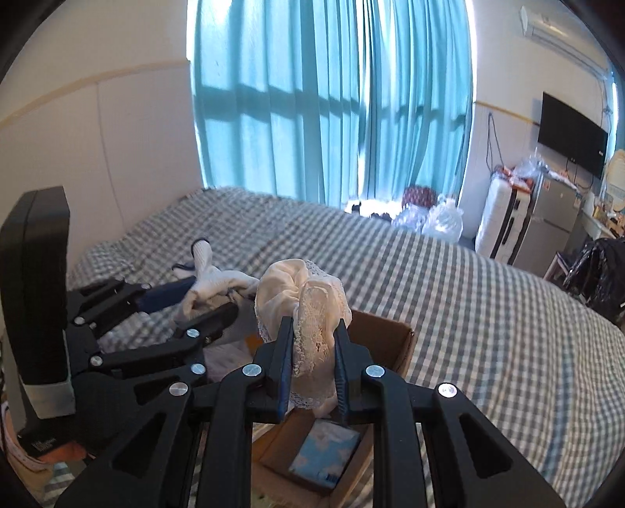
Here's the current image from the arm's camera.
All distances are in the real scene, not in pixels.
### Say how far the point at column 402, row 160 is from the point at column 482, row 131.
about 80 cm

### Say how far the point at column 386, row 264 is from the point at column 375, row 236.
about 8 cm

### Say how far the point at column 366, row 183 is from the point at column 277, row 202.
about 173 cm

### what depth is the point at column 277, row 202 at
about 65 cm

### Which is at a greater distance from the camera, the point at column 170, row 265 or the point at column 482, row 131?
the point at column 482, row 131

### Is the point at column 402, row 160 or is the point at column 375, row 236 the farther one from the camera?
the point at column 402, row 160

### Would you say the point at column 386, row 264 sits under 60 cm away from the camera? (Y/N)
Y

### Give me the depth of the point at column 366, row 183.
about 216 cm

